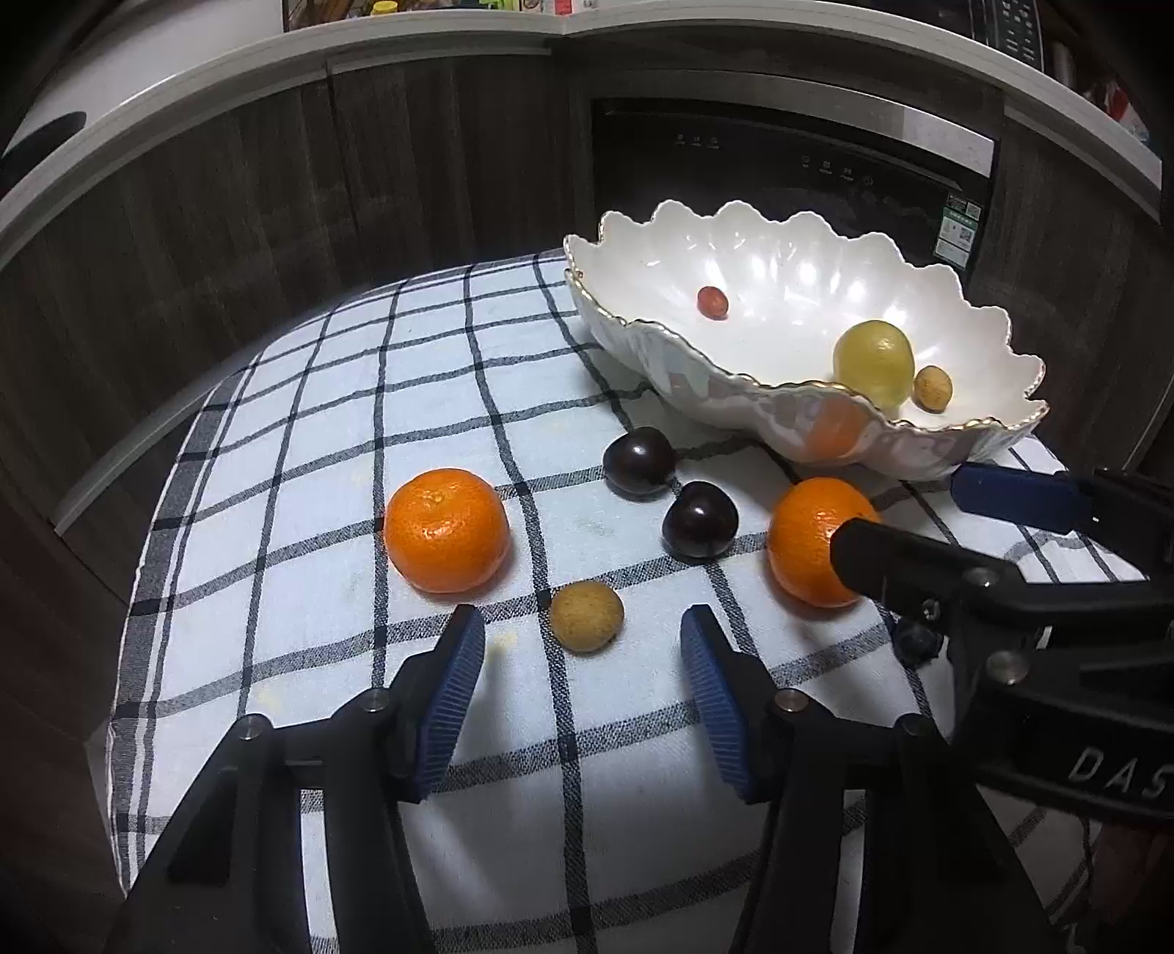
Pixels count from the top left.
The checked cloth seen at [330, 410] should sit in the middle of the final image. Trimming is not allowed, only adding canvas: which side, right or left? Left.
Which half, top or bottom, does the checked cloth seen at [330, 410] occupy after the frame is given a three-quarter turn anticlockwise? Top.
